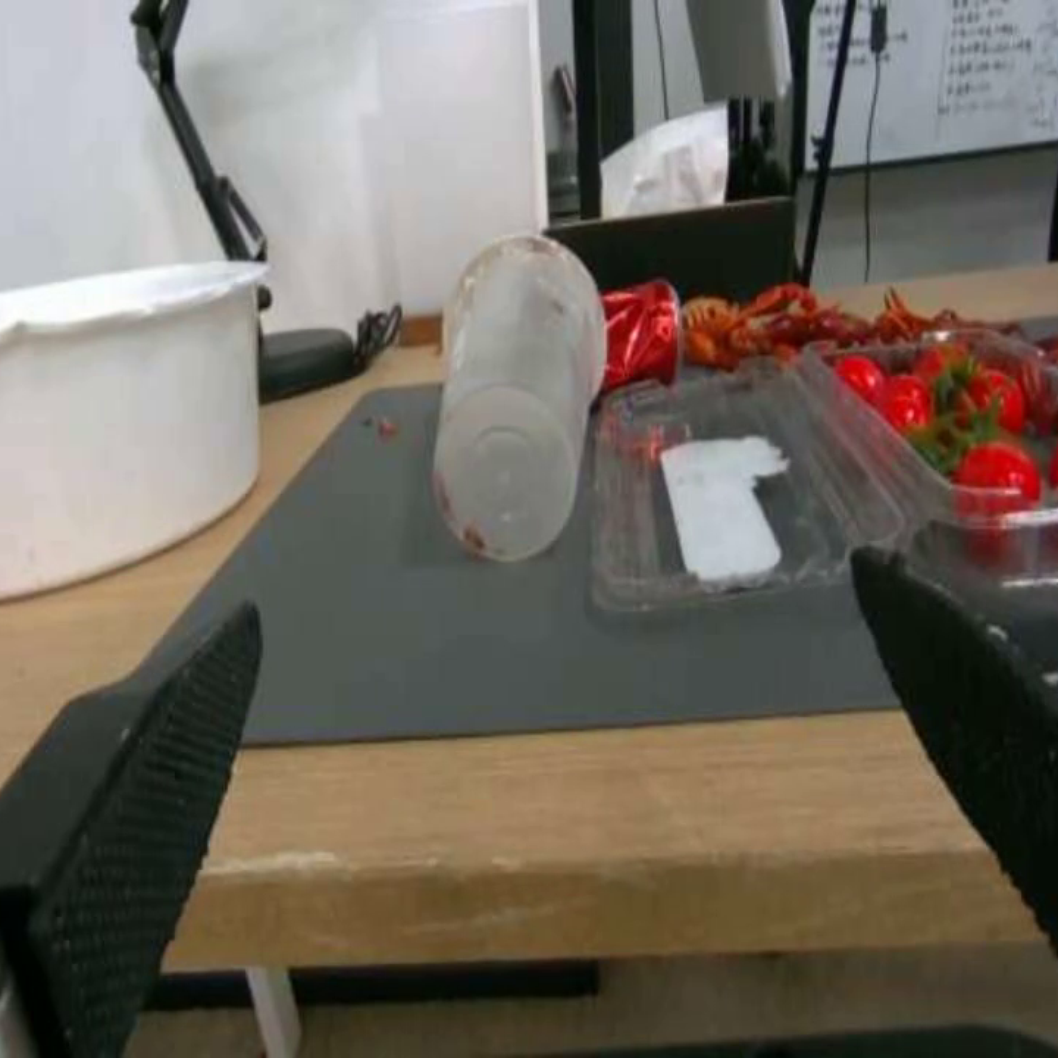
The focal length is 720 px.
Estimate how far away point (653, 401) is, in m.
0.412
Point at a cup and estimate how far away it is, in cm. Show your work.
Location: (523, 318)
Edges: (508, 561), (532, 237)
Apparent size = sqrt((532 - 508)^2 + (561 - 237)^2) = 325 px
Real size ≈ 14.3 cm
Depth = focal length * real size / apparent size = 720 * 14.3 / 325 = 31.7 cm
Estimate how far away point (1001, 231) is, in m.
2.465
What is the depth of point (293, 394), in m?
0.618
